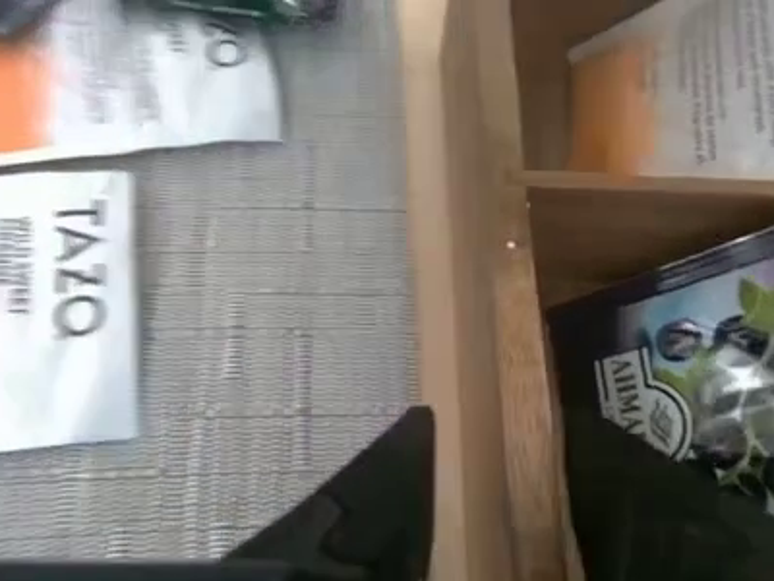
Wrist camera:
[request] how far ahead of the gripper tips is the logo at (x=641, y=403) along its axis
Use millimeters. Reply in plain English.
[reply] Measured along the approach axis, the fingertips are short of the logo at (x=641, y=403) by 13 mm.
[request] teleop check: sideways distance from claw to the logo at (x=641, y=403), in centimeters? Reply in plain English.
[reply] Relative to the jaws, the side-to-side position of the logo at (x=641, y=403) is 2.9 cm right.
